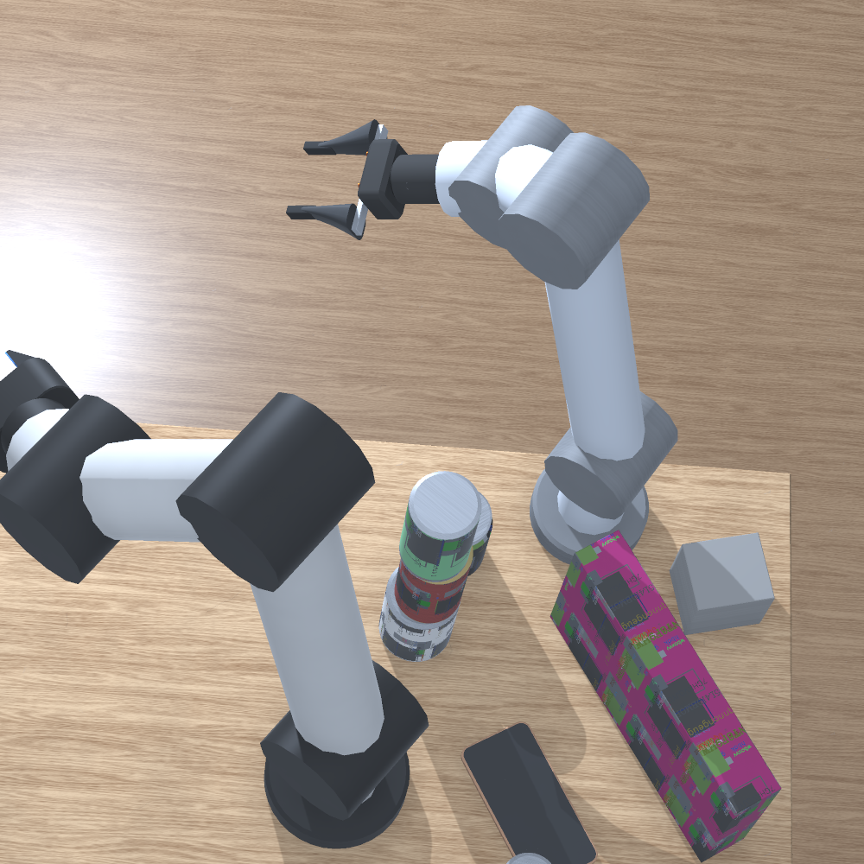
[INFO] the box at (662, 697) depth estimate: 261 centimeters.
[INFO] true distance the can at (440, 526) to the box at (662, 697): 30 centimeters.
[INFO] the can at (440, 526) observed depth: 247 centimeters.
[INFO] nearer to lens (the phone at (527, 797) / the spot at (47, 461)): The spot at (47, 461).
[INFO] depth at the spot at (697, 612): 276 centimeters.
[INFO] shallower of the spot at (737, 795) and the spot at (293, 75): The spot at (737, 795).
[INFO] the phone at (527, 797) ↔ the spot at (28, 437) distance: 69 centimeters.
